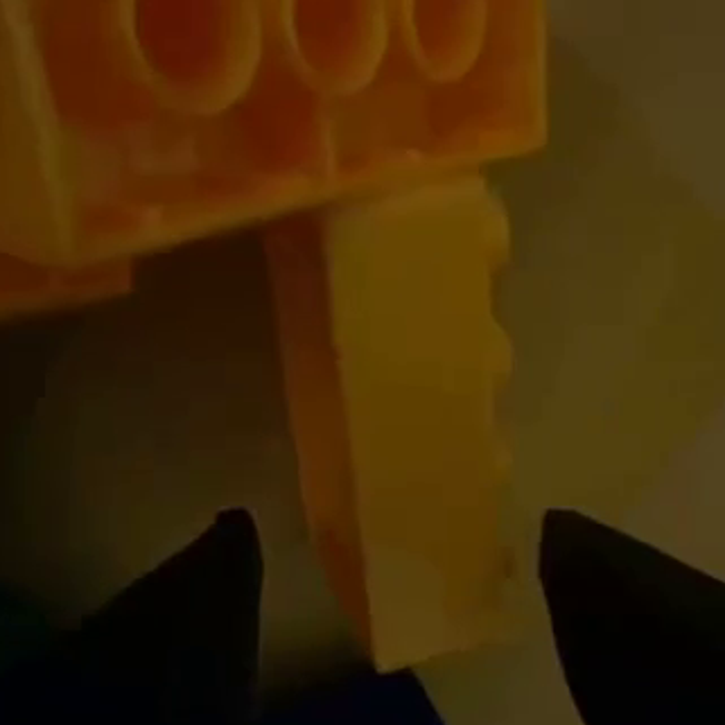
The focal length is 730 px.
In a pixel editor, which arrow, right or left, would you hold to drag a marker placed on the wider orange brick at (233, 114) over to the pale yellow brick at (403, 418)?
right
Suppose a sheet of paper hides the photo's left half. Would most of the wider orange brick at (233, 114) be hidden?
yes
